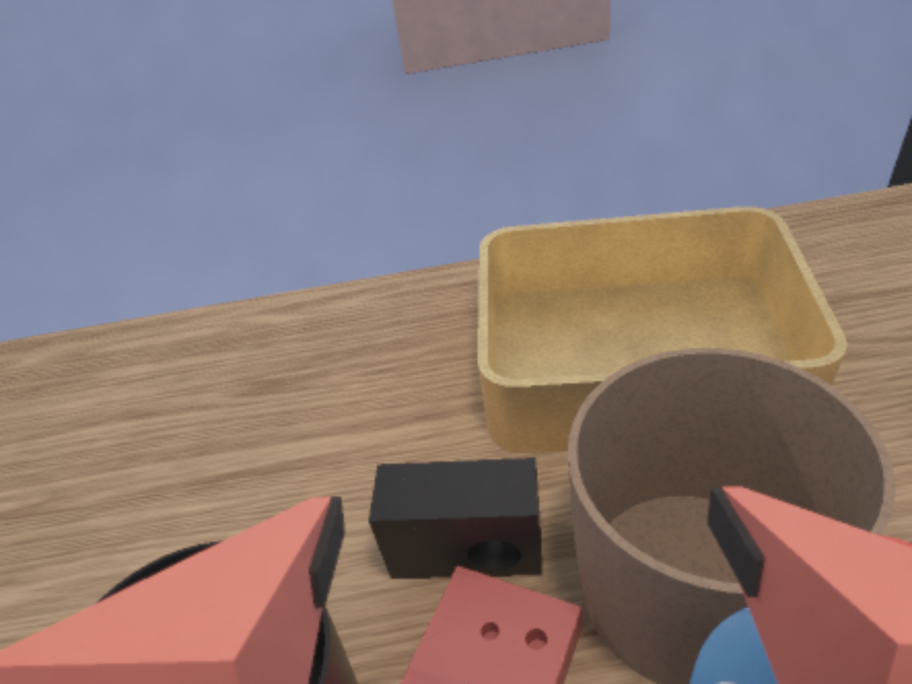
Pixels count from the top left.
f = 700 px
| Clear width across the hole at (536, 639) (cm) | 1 |
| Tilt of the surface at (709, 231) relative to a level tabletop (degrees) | 90 |
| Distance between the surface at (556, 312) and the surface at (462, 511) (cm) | 22 |
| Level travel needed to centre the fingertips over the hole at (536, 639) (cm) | 6 |
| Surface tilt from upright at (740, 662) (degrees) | 24 |
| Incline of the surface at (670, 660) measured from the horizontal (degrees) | 86 |
